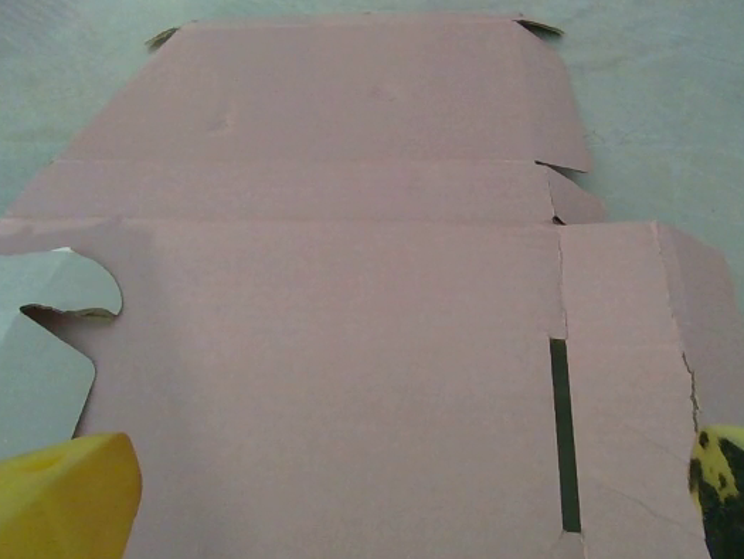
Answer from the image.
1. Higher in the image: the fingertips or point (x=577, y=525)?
The fingertips
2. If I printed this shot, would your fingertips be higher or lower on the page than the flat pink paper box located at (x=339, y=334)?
Lower
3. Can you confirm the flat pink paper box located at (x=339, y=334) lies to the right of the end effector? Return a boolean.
False
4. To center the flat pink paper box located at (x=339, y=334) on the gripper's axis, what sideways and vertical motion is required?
0.021 metres to the left, 0.024 metres down
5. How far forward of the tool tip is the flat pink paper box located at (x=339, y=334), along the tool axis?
Around 0.070 metres
